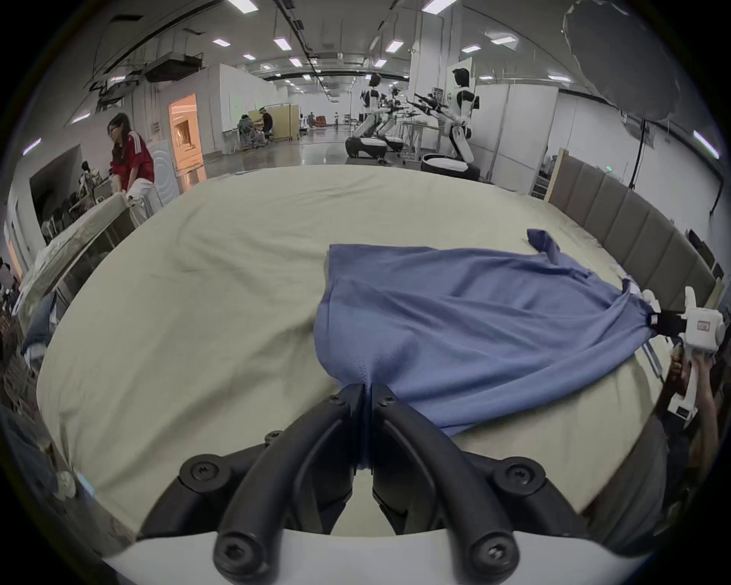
1. Distance of the spot at <240, 127> from the lens? (Unit: metres)
4.19m
2. I'm wondering how far the spot at <413, 205> is from the spot at <240, 127>. (Unit: metres)
6.83m
3. How far away from the viewer does the spot at <413, 205> sit? (Unit: metres)
0.51m
